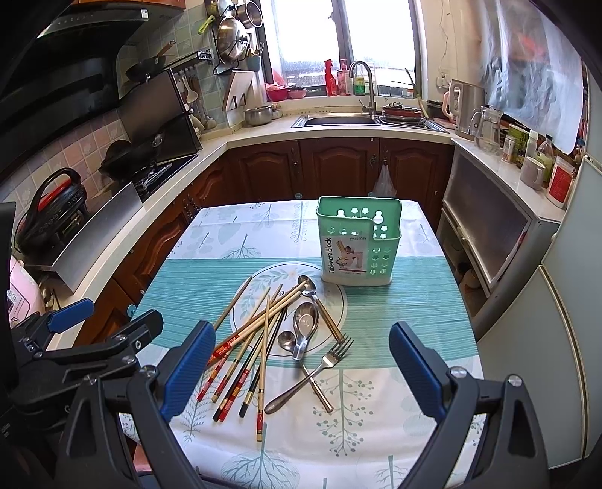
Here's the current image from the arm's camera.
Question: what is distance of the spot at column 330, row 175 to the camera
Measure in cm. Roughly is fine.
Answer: About 113 cm

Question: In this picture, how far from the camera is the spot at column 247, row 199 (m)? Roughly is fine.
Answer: About 1.25 m

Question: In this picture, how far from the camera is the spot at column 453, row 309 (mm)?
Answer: About 371 mm

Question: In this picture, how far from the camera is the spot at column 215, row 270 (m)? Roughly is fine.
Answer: About 0.52 m

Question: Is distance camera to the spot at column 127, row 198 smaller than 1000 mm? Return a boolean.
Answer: True

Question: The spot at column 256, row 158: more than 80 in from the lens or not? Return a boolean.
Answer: False

